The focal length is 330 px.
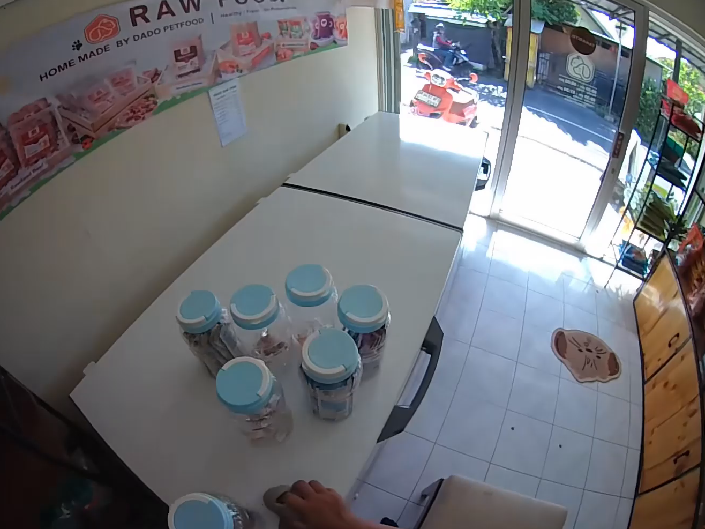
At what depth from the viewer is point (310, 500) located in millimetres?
440

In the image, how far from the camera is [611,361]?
1.509m

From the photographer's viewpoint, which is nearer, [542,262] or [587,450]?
[587,450]

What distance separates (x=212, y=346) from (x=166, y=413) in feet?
0.660

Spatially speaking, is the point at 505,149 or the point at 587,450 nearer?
the point at 587,450

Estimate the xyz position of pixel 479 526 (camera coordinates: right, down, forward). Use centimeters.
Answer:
(42.0, 77.7, 70.6)

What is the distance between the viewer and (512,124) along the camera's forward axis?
1.999 meters

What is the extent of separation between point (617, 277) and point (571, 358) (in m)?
1.272

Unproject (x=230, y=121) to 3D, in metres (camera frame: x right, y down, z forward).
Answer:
(-0.442, -0.545, 1.089)

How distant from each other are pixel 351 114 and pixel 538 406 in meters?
2.263

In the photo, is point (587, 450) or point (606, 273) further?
point (606, 273)

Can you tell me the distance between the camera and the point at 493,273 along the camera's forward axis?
213.9cm

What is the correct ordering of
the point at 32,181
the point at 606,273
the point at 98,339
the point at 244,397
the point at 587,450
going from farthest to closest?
the point at 606,273 → the point at 587,450 → the point at 98,339 → the point at 32,181 → the point at 244,397

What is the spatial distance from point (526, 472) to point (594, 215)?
1974mm

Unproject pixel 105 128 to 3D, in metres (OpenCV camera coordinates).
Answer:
(-0.659, -0.388, 0.653)

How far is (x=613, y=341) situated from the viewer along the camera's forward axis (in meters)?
1.632

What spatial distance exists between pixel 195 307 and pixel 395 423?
1.498 feet

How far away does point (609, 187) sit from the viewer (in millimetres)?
1943

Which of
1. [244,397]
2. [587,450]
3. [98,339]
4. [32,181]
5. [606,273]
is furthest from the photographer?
[606,273]

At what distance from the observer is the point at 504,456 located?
48.88 inches

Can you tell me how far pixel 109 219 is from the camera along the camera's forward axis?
74.0 cm

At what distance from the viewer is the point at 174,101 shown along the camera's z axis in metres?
0.842

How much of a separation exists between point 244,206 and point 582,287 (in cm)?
254.8
